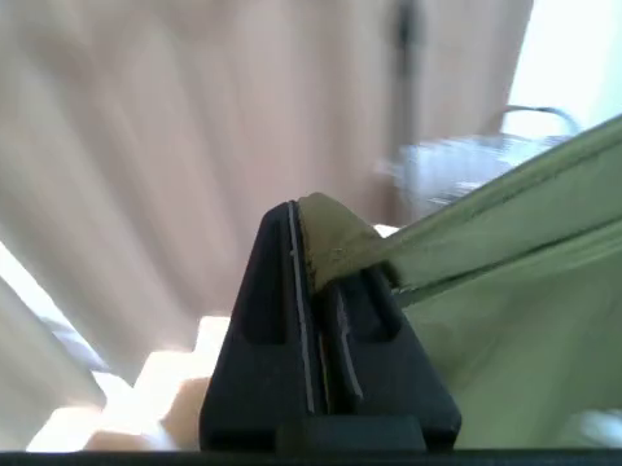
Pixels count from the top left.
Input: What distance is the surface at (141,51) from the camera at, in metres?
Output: 0.636
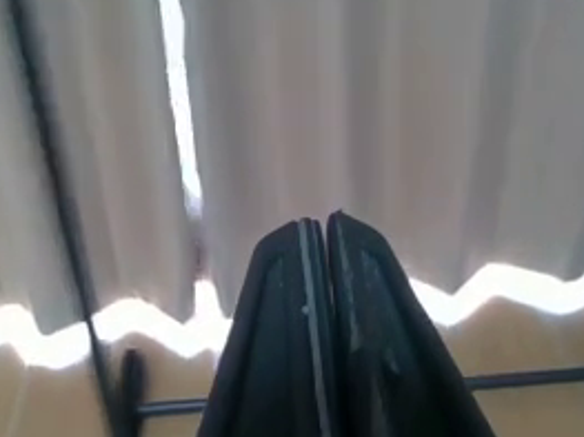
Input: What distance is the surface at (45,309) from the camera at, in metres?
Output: 1.114
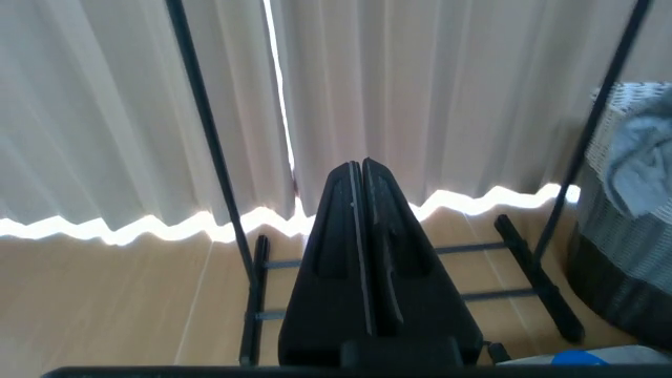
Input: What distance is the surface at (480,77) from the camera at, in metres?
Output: 0.906
